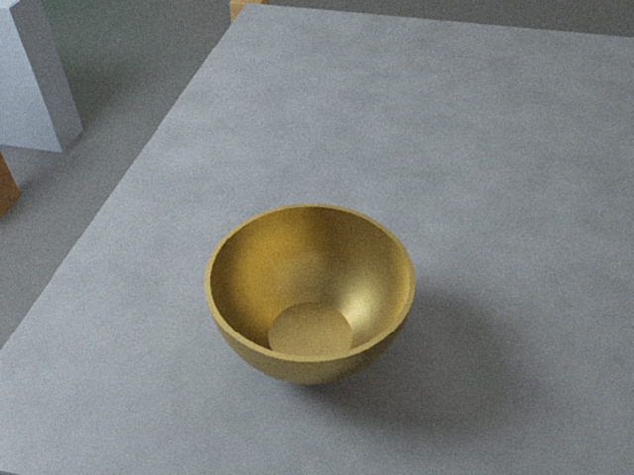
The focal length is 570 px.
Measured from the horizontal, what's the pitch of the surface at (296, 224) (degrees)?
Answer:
81°
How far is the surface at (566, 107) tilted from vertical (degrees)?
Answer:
90°
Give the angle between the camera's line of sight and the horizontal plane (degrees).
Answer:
45°
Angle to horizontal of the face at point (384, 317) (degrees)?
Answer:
57°
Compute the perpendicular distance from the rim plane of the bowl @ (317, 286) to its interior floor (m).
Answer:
0.086 meters
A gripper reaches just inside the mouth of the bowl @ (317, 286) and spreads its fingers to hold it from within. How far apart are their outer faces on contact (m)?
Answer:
0.162 meters
